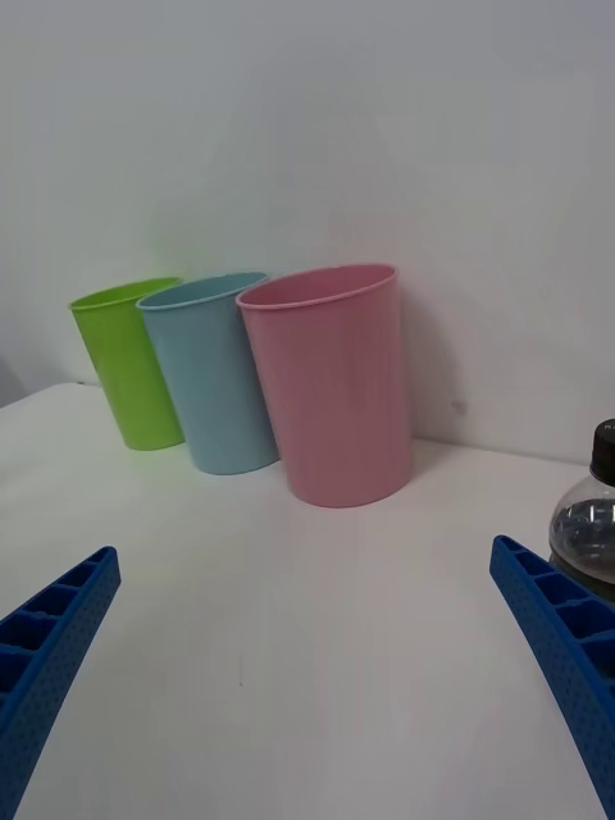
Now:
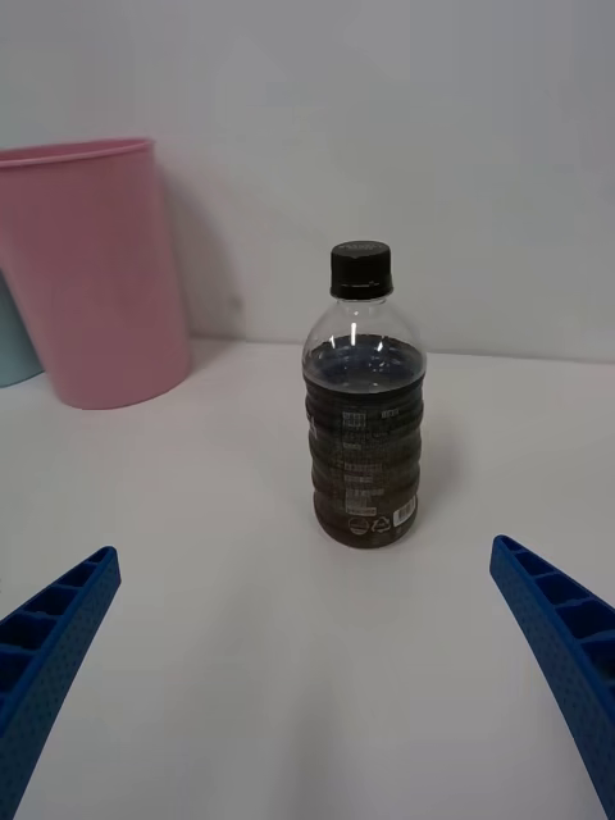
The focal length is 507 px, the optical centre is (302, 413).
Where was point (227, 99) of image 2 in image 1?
[469, 226]
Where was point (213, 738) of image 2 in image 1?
out of view
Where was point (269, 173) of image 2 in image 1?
[507, 292]
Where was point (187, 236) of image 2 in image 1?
[418, 346]
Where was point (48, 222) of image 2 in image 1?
[305, 351]
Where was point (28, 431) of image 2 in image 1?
[267, 521]
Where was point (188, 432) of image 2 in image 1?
[410, 546]
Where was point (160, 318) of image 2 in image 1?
[390, 429]
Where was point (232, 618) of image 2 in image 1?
[455, 778]
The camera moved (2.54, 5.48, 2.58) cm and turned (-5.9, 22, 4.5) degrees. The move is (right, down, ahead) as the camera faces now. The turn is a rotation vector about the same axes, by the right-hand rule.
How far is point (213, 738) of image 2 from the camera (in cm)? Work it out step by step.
Same point in image 1: out of view, so can't triangulate
Estimated depth ≈ 23.3 cm
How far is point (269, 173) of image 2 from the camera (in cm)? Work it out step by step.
Same point in image 1: (507, 292)
Lens distortion: small
With the camera's turn undone = (507, 292) rotated by (5.9, -22, -4.5) degrees = (294, 238)
Parallax in y = 238 - 173 = 65 px
Pixels from centre = 238 - 413 = -175 px
Depth = (focal length · move down - pixels from centre · move ahead) / parallax = (507 · 5.48 - (-175) · 2.58) / 65 = (2778.36 - (-451.5)) / 65 = 3229.86 / 65 = 49.7 cm
